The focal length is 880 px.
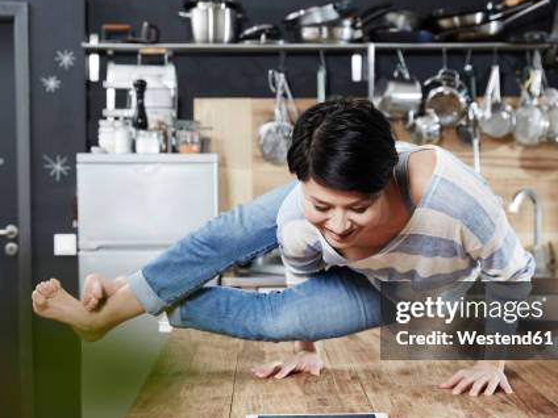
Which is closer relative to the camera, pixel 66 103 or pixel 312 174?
pixel 312 174

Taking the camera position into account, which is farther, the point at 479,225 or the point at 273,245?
the point at 273,245

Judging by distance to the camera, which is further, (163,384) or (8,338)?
(8,338)

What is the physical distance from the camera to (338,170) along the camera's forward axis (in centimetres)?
140

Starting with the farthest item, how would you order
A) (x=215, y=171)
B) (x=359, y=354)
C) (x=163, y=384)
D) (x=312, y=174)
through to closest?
(x=215, y=171) > (x=359, y=354) > (x=163, y=384) > (x=312, y=174)

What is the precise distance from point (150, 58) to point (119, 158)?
65cm

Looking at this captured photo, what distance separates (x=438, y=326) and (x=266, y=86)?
2.26 meters

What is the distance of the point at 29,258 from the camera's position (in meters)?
3.84

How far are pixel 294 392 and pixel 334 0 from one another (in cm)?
267

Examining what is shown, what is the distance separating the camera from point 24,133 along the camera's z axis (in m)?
3.84

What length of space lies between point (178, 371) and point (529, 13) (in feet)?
9.21

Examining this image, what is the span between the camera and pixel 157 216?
3.48 m

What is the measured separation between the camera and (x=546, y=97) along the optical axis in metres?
3.78

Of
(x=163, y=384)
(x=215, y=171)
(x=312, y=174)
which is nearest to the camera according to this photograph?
(x=312, y=174)

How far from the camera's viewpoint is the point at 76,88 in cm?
385

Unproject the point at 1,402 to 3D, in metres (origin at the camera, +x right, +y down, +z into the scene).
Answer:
(-1.25, 0.87, 3.97)

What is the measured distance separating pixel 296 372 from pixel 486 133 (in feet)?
7.72

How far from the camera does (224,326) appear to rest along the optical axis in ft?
6.27

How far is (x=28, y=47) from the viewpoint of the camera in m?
3.84

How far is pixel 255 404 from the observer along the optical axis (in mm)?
1562

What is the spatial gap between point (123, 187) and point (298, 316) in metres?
1.76

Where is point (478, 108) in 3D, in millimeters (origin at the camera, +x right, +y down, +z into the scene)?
(879, -444, 3851)

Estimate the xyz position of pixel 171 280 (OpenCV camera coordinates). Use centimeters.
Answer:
(-23, 16, 190)
